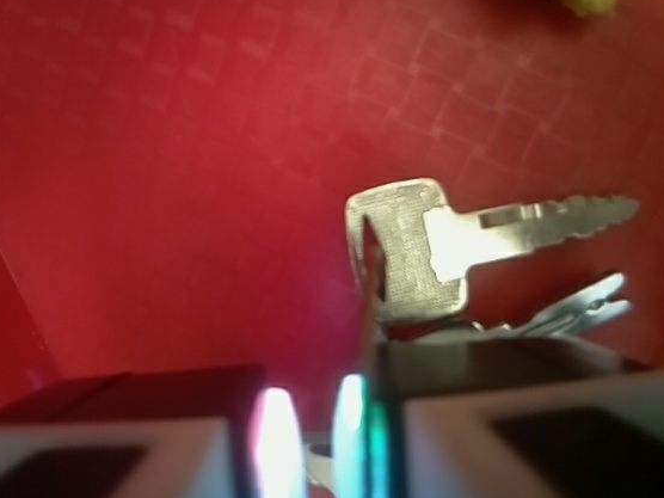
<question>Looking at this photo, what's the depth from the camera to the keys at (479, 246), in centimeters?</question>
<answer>7.0 centimeters</answer>
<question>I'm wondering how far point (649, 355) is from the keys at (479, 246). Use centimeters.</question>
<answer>4.0 centimeters</answer>
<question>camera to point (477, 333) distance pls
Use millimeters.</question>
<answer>74 millimeters</answer>
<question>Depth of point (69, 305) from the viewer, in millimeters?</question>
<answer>88 millimeters</answer>
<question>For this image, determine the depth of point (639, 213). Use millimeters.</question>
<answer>67 millimeters</answer>
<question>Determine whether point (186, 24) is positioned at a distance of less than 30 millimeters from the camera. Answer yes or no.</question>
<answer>no</answer>
